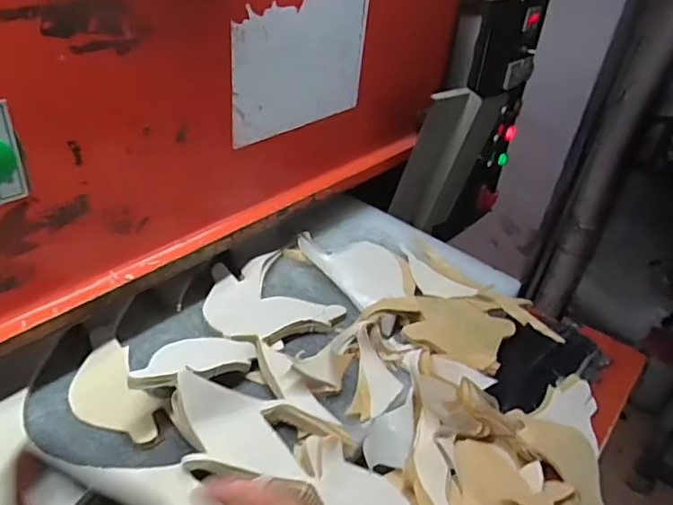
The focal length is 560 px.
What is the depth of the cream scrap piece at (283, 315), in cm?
73.6
